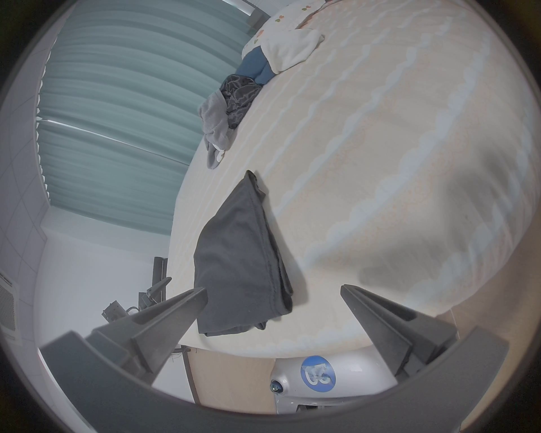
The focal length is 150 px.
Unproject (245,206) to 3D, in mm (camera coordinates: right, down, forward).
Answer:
(-37, -15, 219)

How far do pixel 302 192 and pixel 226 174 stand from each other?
0.263 metres

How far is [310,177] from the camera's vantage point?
0.158 m

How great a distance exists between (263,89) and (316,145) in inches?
13.74

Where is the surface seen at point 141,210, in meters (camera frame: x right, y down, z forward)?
(-2.010, -0.103, 1.826)

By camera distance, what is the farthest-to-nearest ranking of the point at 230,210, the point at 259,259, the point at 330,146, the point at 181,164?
the point at 181,164 → the point at 230,210 → the point at 259,259 → the point at 330,146

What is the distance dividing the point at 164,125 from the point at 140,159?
1.726 feet

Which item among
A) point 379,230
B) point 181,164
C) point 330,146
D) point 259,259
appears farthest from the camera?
point 181,164

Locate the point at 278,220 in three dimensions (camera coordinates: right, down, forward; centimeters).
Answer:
(1.1, 0.5, 18.2)

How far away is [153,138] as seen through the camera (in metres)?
1.201

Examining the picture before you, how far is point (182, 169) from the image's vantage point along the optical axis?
1627 mm

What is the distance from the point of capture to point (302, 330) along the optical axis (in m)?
0.121

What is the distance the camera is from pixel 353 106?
12.7 cm

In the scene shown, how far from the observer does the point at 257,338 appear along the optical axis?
0.532ft

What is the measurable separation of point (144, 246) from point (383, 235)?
3.032m

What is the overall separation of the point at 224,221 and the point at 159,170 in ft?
6.227

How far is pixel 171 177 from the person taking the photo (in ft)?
5.394

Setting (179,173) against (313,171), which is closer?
(313,171)

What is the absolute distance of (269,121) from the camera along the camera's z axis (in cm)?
26.1

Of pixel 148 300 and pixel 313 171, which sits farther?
pixel 148 300

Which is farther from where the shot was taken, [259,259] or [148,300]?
[148,300]

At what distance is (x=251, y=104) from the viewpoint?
0.376 m
